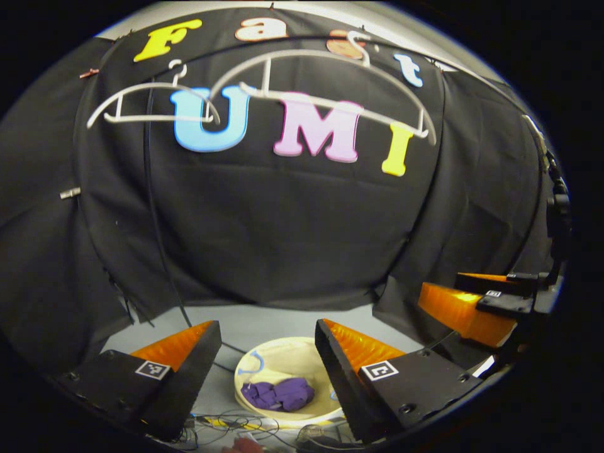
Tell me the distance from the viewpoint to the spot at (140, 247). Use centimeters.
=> Around 72.7 cm.
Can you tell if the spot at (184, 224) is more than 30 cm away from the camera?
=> Yep.
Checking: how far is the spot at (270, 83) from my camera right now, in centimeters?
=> Roughly 52.9 cm from the viewpoint.
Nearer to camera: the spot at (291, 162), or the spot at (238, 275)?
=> The spot at (291, 162) is nearer the lens.
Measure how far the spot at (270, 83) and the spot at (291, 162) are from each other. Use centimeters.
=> 35.0 cm
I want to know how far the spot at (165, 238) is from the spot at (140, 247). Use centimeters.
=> About 16.9 cm apart.
